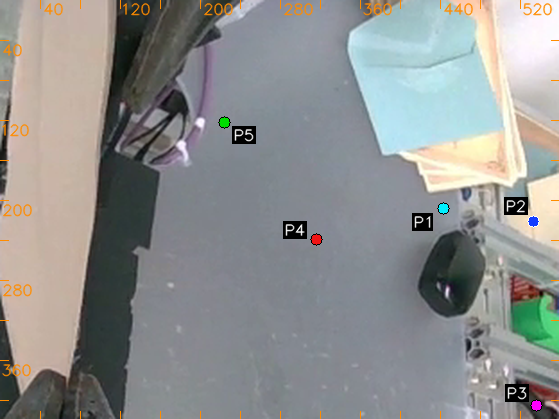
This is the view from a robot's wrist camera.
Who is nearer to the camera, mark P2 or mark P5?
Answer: mark P5
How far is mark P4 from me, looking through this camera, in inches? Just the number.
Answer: 27.9
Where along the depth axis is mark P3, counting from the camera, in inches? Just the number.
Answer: 91.1
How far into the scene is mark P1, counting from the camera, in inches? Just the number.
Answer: 33.9
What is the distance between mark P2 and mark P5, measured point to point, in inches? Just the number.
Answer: 37.8
